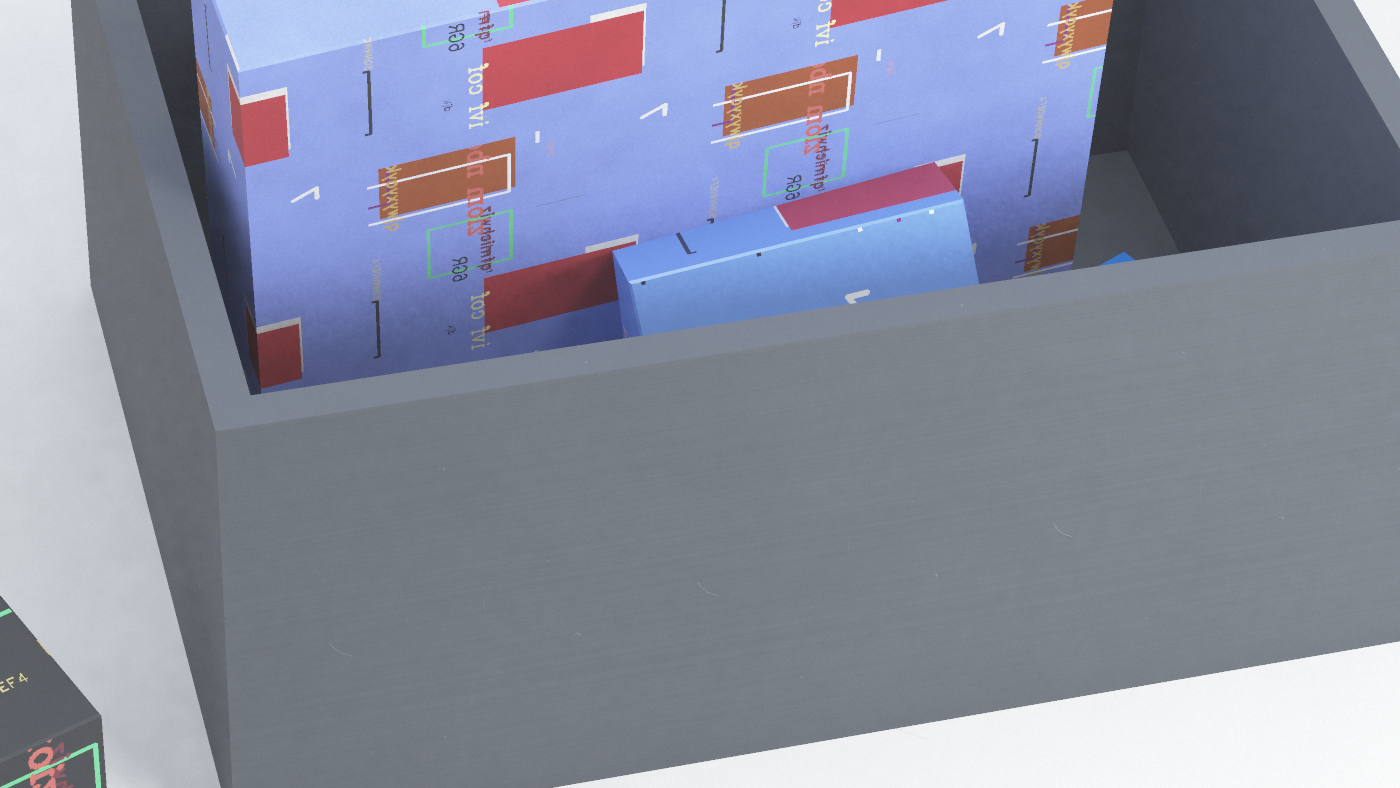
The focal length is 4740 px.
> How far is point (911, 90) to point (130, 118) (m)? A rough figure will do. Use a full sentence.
Point (911, 90) and point (130, 118) sit about 0.2m from each other.
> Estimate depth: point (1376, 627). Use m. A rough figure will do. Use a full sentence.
The estimated depth of point (1376, 627) from the camera is 1.5m.
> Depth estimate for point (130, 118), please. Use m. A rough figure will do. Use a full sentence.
Point (130, 118) lies at roughly 1.4m from the camera.
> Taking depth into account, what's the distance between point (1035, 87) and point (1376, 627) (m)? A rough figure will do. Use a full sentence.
The distance from point (1035, 87) to point (1376, 627) is 0.2m.
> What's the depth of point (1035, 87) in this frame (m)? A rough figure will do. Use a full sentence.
Point (1035, 87) sits 1.4m from the camera.
